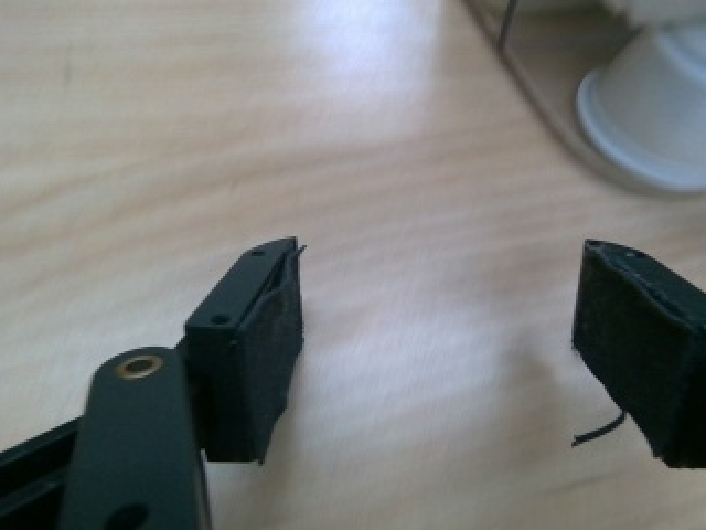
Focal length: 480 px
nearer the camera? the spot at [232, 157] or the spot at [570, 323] The spot at [570, 323]
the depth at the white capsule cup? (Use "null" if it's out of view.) 118 millimetres
